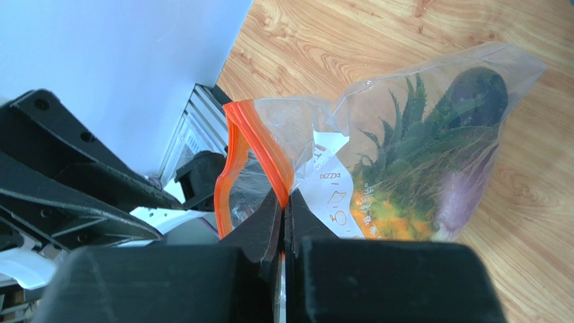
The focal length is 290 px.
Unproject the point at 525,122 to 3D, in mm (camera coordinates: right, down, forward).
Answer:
(246, -39, 290)

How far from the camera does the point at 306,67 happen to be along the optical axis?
47.3 cm

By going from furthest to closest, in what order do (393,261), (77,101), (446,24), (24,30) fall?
(77,101) → (24,30) → (446,24) → (393,261)

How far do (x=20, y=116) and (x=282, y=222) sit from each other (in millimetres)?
189

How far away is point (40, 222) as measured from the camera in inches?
7.33

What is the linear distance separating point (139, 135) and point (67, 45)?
23.8cm

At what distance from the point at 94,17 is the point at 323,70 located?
0.40m

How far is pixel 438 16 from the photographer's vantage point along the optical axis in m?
0.34

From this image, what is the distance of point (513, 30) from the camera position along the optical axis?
0.30 meters

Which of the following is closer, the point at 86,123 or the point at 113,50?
the point at 113,50

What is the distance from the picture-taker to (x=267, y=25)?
537mm

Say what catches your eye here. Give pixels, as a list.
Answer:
- pineapple [387, 212]
- purple eggplant [481, 94]

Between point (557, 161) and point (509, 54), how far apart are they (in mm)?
117

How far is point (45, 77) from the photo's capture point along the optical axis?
0.50m

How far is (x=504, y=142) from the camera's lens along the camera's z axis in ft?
0.99

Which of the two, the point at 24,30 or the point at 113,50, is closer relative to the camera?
the point at 24,30

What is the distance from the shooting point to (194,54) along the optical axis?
0.63m

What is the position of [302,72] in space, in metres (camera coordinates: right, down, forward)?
(0.032, -0.146, 0.479)
